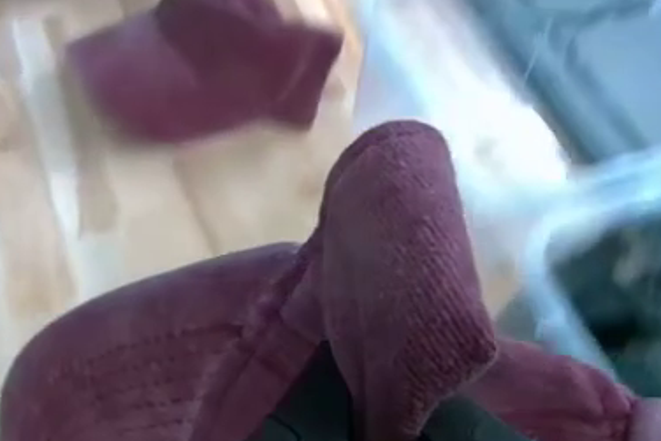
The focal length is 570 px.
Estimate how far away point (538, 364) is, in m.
0.12
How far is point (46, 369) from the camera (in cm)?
13.8
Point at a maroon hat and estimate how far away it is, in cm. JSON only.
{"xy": [203, 67], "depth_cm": 45.3}
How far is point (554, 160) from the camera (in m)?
0.52
